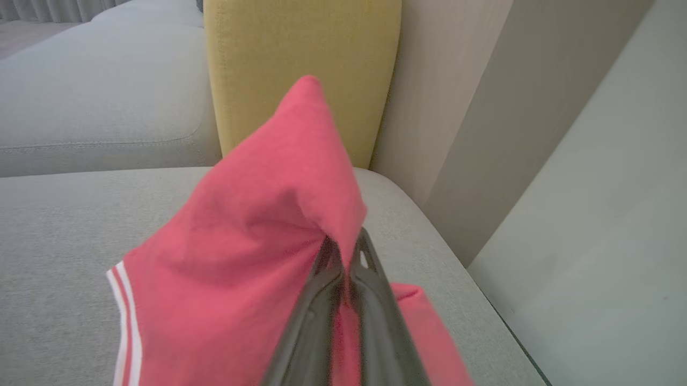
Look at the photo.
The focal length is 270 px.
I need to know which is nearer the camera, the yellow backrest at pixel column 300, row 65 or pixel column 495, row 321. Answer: Pixel column 495, row 321
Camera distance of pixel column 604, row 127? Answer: 42.2 centimeters
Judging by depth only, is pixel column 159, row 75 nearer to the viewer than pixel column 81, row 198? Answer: Nope
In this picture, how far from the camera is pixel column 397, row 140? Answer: 51.1 centimeters
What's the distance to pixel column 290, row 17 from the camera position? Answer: 36.0 centimeters
